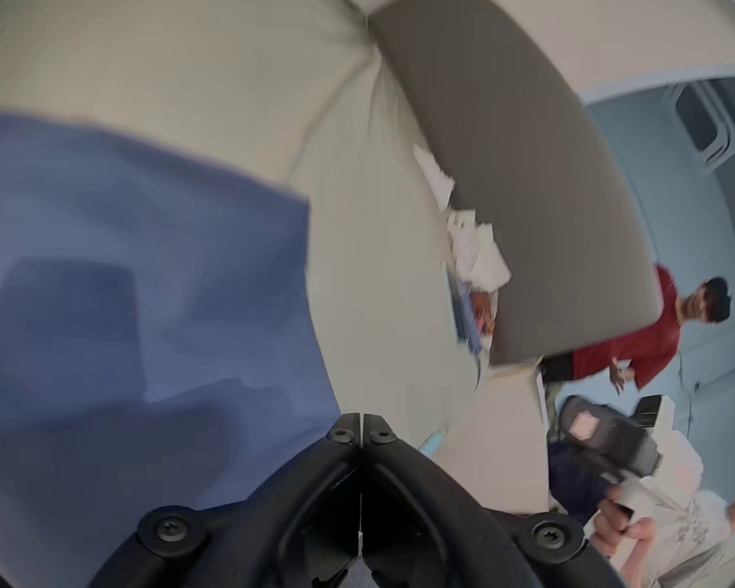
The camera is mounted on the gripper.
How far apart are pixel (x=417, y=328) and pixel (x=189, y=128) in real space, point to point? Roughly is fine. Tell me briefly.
Pixel (x=417, y=328) and pixel (x=189, y=128) sit about 32 centimeters from each other.
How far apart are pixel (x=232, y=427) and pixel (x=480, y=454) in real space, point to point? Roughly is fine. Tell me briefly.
Pixel (x=232, y=427) and pixel (x=480, y=454) sit about 66 centimeters from each other.
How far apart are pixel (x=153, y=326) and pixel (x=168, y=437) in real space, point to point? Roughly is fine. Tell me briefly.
Pixel (x=153, y=326) and pixel (x=168, y=437) sit about 5 centimeters from each other.
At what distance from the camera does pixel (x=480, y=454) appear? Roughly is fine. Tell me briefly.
Seen from the camera, pixel (x=480, y=454) lies at a depth of 58 centimeters.
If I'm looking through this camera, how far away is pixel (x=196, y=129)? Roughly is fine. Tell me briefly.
In this image, the depth of pixel (x=196, y=129) is roughly 15 centimeters.
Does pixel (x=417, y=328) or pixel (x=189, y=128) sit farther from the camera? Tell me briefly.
Seen from the camera, of pixel (x=417, y=328) and pixel (x=189, y=128) the further one is pixel (x=417, y=328).
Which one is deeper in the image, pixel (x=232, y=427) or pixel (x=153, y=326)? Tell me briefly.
Between pixel (x=232, y=427) and pixel (x=153, y=326), the one that lies farther from the camera is pixel (x=232, y=427).
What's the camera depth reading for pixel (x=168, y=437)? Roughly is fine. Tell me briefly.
Relative to the camera, pixel (x=168, y=437) sits at a depth of 10 centimeters.
